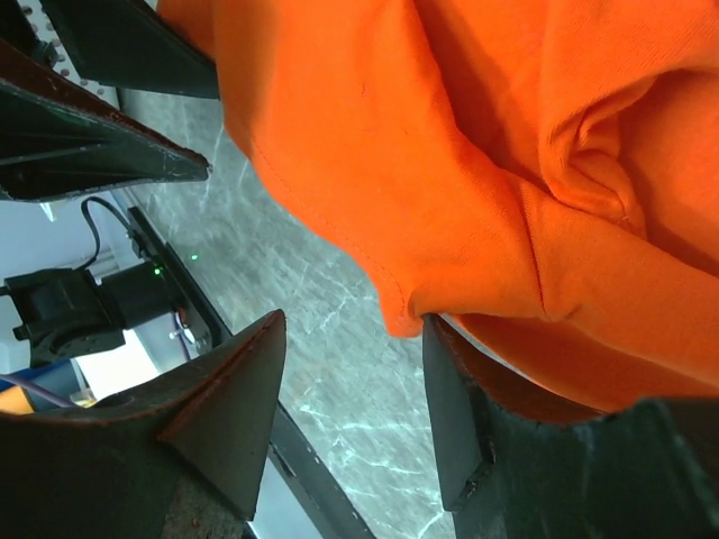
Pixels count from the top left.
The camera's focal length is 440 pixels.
fingers to the orange cloth near (508, 157) forward along the gripper's axis (cm): 2.1
lateral correction for the orange cloth near (508, 157) (cm; use signs: + is right): 4.4
